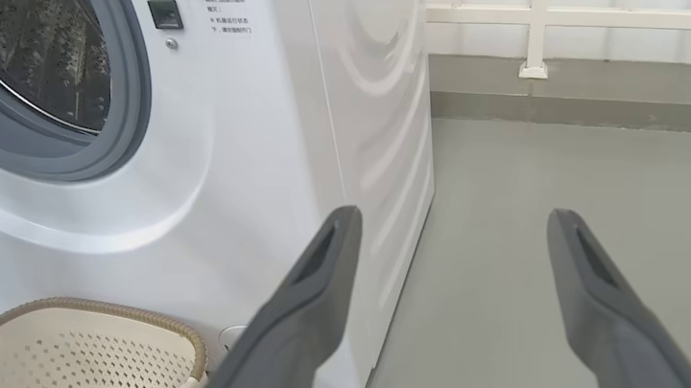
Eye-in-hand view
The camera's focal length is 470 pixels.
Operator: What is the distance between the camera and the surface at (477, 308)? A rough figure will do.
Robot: 25 inches.
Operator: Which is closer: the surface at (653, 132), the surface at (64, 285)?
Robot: The surface at (64, 285).
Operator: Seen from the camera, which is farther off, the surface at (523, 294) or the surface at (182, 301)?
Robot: The surface at (523, 294).
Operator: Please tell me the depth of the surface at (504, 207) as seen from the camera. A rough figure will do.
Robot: 31 inches.
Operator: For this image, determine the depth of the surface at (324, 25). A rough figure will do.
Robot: 14 inches.
